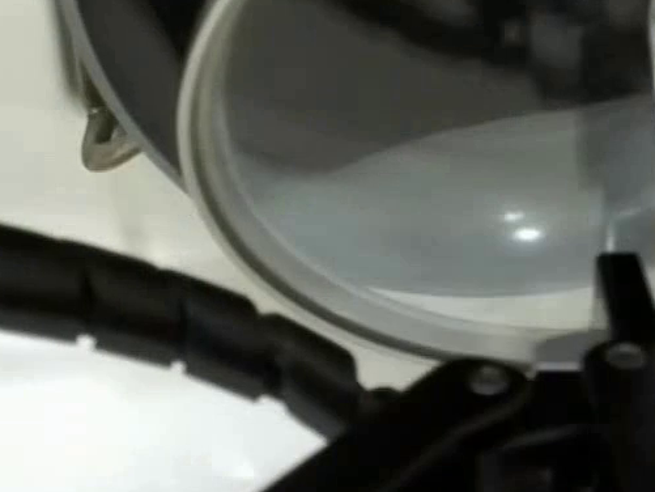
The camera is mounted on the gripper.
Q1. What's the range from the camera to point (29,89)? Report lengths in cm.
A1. 33.9

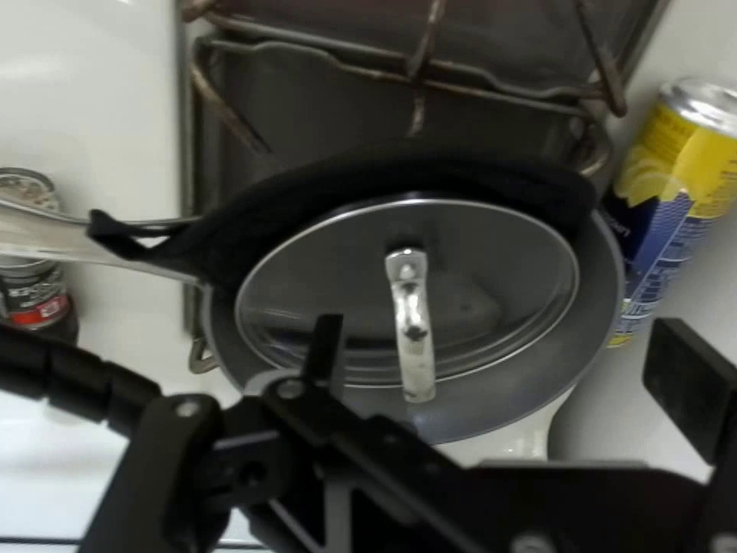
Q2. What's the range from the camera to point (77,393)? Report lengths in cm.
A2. 13.2

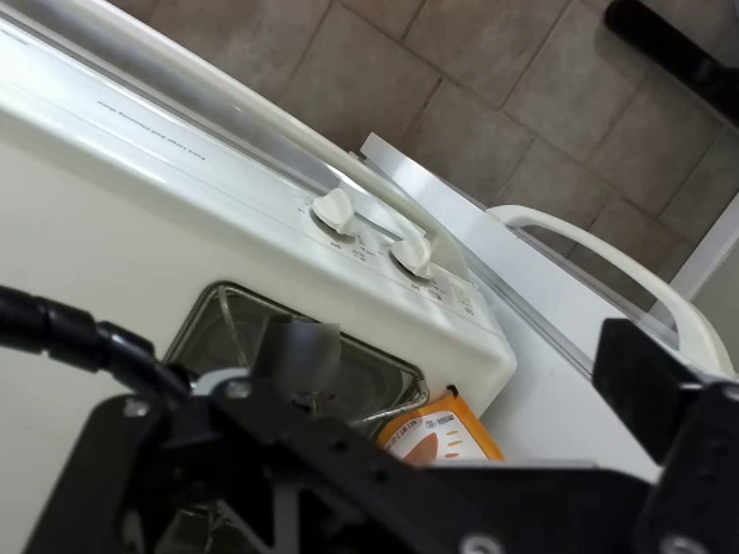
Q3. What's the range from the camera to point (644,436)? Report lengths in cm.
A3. 13.9

